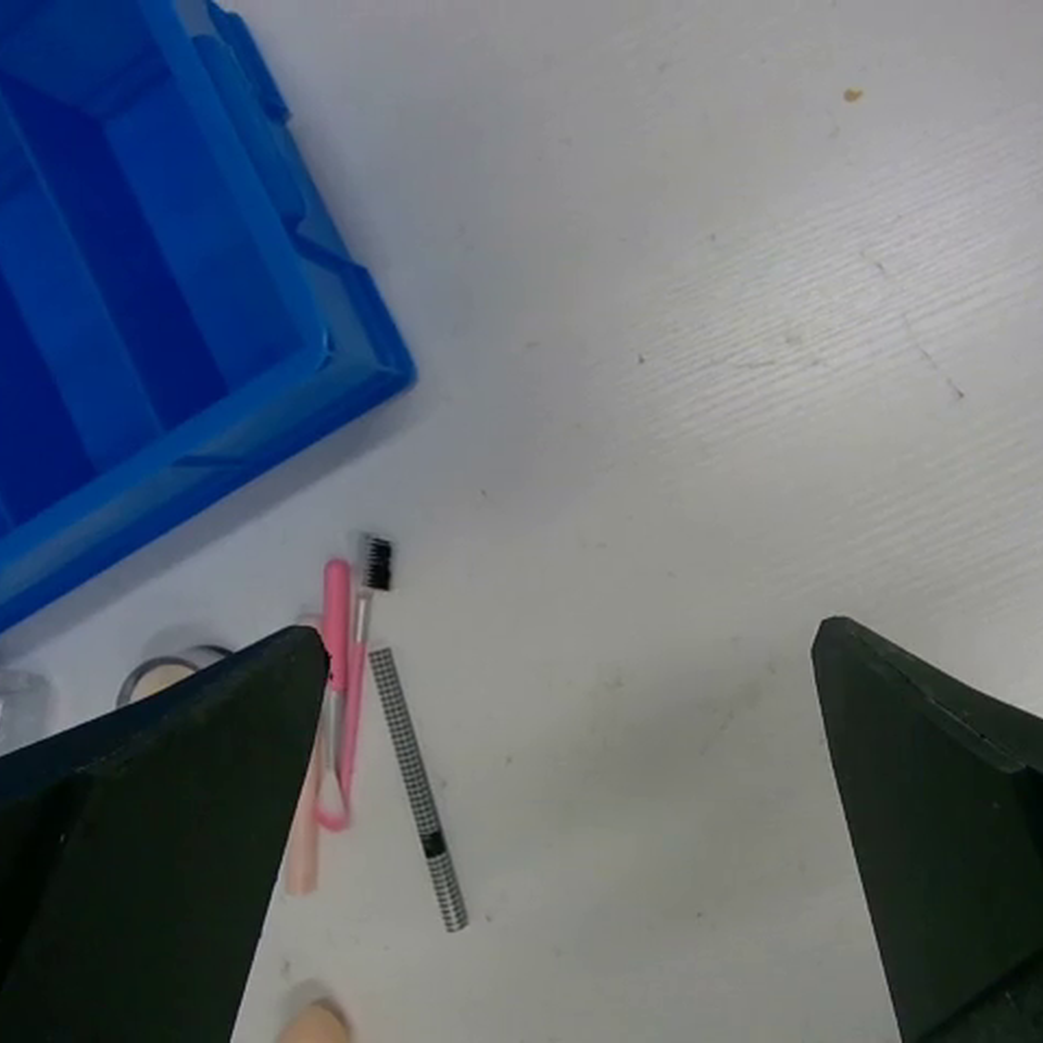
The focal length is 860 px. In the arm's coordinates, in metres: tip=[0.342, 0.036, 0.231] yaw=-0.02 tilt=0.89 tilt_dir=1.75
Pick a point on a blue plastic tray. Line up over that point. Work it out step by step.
Blue plastic tray: pixel (142, 316)
Spot straight below the gripper: (707, 570)
Gap right in the image ≈ -0.232 m
Gap up in the image ≈ 0.109 m
Image right, in the arm's axes = (cos(yaw), sin(yaw)) = (cos(-0.02), sin(-0.02)) = (1.000, -0.020)
Image up, in the arm's axes = (-sin(yaw), cos(yaw)) = (0.020, 1.000)
Move = gap right × image right + gap up × image up = -0.232 × (1.000, -0.020) + 0.109 × (0.020, 1.000) = (-0.230, 0.114) m
New position = tip + move = (0.342, 0.036) + (-0.230, 0.114) = (0.112, 0.150) m
Distance to move = √((-0.230)² + 0.114²) = 0.257 m
Lined up before moving (within 0.02 m)? 0.257 ≥ 0.02, so no
